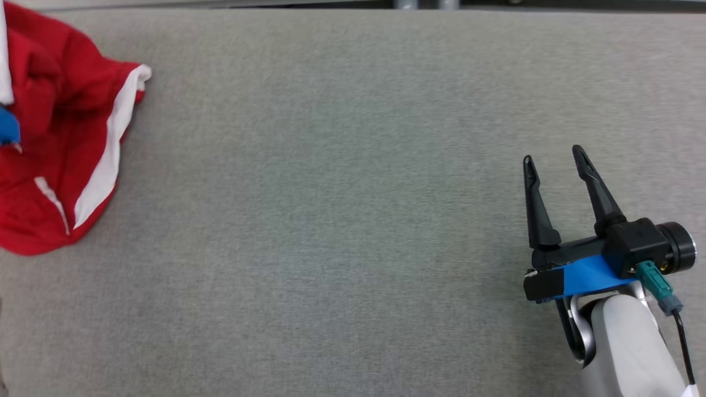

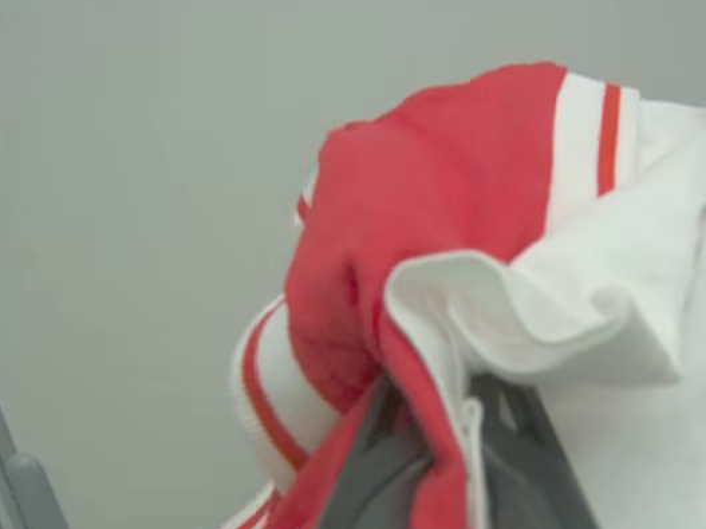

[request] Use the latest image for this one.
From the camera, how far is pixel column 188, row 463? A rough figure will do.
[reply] About 806 millimetres
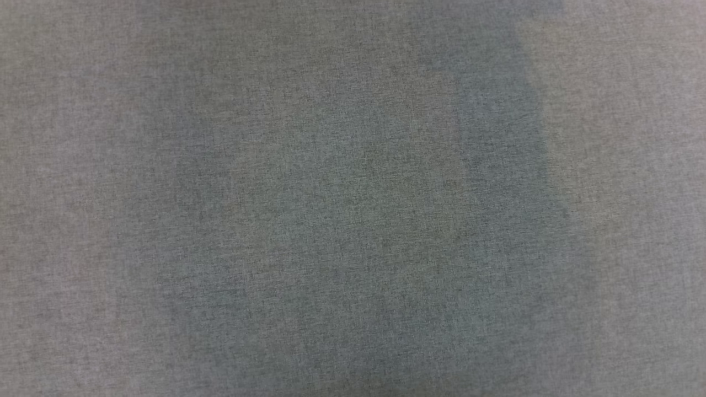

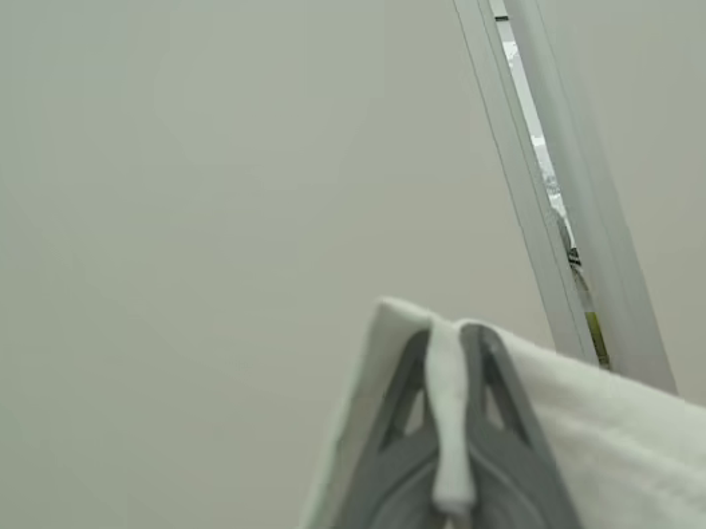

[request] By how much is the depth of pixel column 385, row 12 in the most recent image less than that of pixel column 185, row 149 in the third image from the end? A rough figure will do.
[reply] 175 millimetres
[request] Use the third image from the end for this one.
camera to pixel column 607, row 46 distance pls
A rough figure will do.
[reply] About 498 millimetres
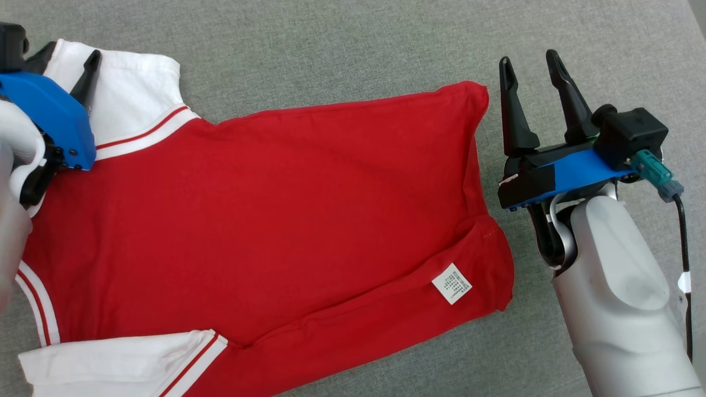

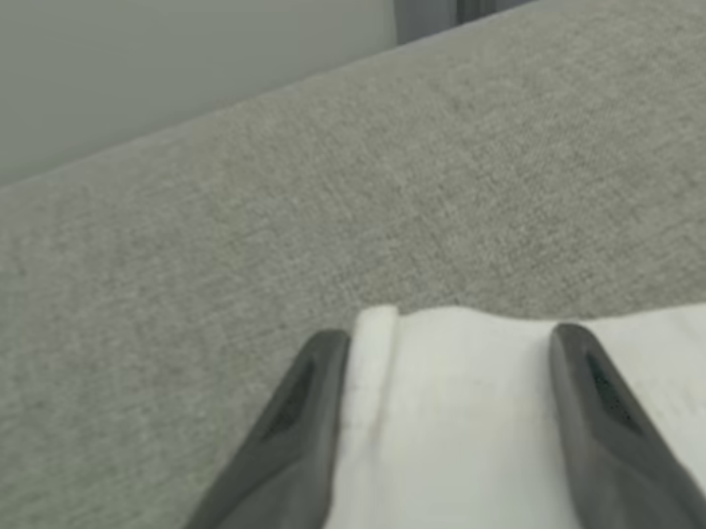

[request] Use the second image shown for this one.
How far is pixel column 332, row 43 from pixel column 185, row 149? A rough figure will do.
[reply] About 179 millimetres
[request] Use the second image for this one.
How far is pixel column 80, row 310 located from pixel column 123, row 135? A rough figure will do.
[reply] About 215 millimetres
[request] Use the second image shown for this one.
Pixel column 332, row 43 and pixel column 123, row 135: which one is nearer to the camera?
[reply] Pixel column 332, row 43
